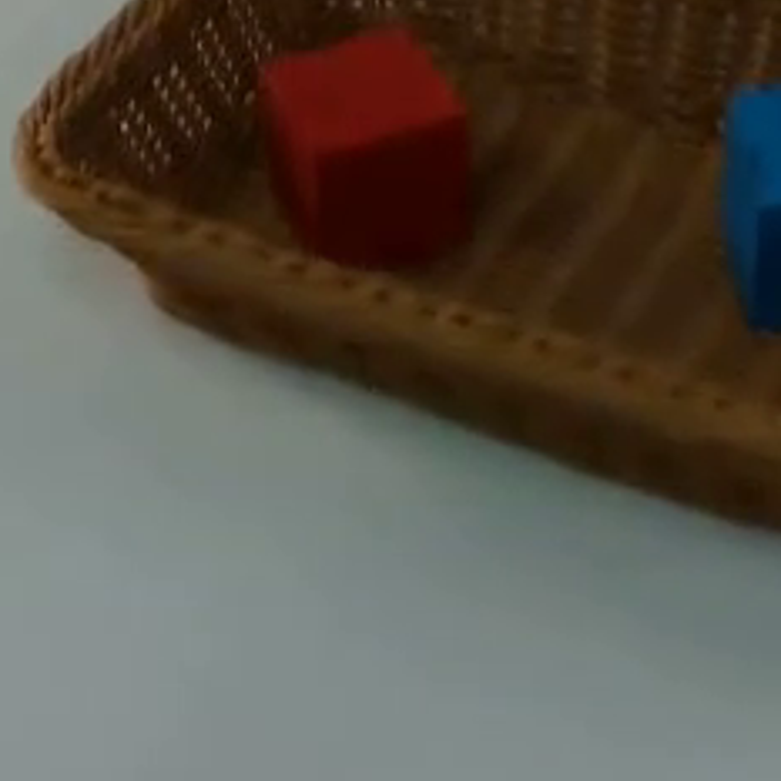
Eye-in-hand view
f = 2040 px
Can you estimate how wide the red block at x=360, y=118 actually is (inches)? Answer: 2.4
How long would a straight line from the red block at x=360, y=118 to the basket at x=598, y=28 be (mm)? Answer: 111
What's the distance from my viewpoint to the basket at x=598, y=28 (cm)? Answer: 65.5
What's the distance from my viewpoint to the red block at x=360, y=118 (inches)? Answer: 23.0
